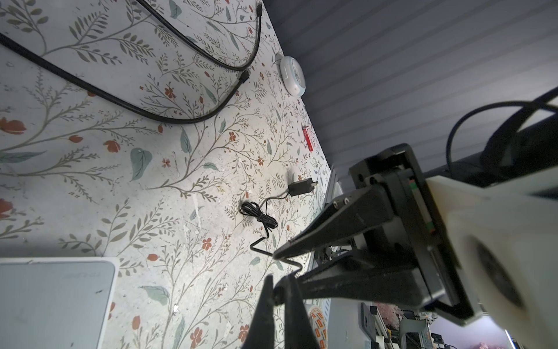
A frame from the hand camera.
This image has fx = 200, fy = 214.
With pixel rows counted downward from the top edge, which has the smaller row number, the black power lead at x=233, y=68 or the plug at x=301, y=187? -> The black power lead.
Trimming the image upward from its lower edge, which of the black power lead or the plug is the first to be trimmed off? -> The plug.
